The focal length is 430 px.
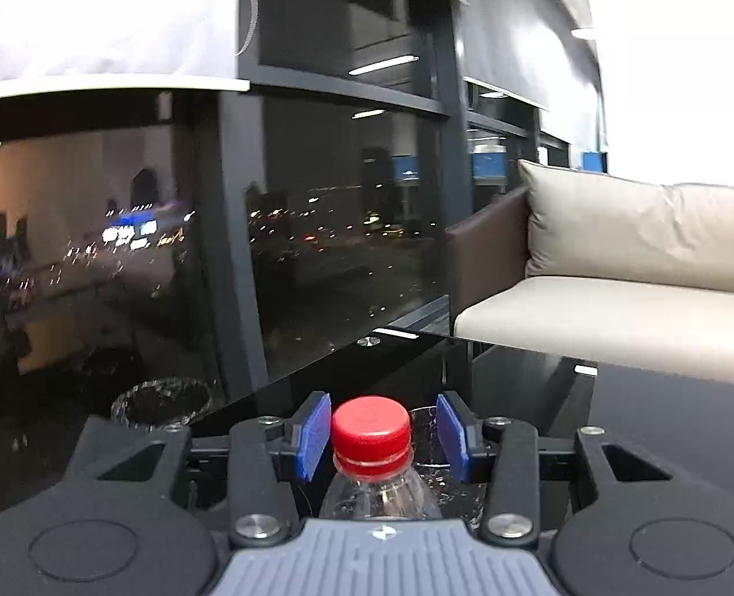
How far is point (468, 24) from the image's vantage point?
2.123 metres

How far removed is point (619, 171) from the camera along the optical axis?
4.495ft

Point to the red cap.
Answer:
(369, 427)

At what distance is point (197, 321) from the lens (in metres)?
1.310

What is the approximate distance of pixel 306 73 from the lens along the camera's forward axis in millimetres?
1446

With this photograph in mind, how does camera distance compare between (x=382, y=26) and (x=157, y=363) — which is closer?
(x=157, y=363)

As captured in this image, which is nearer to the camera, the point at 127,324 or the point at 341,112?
the point at 127,324

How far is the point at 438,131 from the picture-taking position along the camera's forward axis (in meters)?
2.292

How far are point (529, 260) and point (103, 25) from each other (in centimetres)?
151.4

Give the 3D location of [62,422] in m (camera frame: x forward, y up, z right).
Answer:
(0.970, -0.356, -0.894)

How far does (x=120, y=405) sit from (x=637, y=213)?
5.210 ft

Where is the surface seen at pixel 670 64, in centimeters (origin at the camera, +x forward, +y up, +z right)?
(111.3, 89.4, 112.6)

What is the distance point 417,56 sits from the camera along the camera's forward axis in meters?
2.051

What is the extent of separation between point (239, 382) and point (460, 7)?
7.609ft

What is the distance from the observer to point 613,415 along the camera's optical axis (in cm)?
46.4

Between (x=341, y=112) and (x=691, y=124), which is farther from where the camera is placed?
(x=341, y=112)

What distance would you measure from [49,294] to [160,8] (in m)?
0.801

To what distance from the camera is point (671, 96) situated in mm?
1154

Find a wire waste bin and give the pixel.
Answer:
(161, 401)
